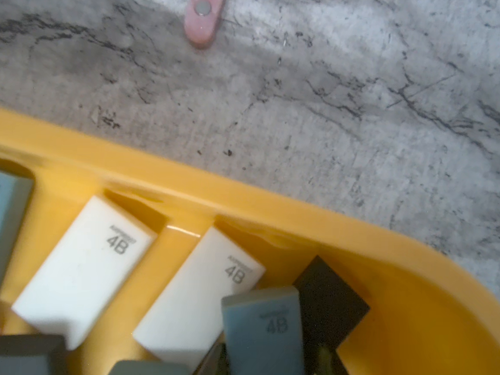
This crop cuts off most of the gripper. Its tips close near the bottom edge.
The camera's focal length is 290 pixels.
Measured from the fingertips, the dark eraser located at (18,364) is 7.9 centimetres away.
